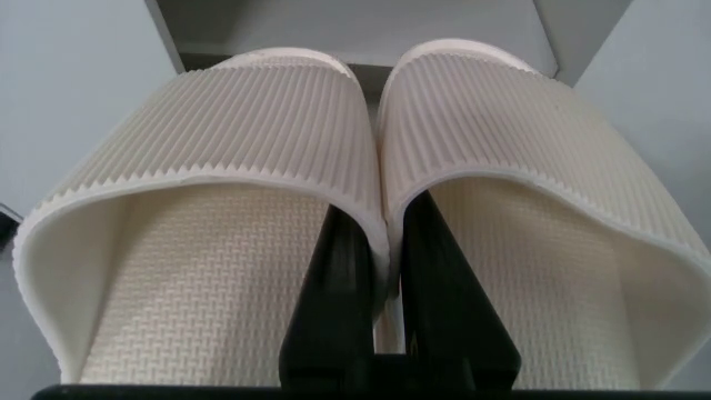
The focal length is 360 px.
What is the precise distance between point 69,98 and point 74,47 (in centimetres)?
4.6

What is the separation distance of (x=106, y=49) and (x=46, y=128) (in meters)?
0.103

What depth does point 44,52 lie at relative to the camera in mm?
221

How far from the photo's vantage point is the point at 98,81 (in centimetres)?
23.5

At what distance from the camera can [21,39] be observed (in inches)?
8.48

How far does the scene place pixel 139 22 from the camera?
204mm

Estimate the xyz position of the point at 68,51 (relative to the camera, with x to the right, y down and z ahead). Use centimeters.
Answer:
(-17.5, -9.0, 22.0)

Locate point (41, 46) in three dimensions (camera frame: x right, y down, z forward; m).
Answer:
(-0.189, -0.093, 0.218)

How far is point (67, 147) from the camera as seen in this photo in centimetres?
28.3

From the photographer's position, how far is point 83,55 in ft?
0.725

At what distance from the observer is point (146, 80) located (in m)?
0.233

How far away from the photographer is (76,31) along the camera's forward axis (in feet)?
0.687

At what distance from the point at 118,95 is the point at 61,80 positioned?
0.114ft

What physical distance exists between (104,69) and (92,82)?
17 mm
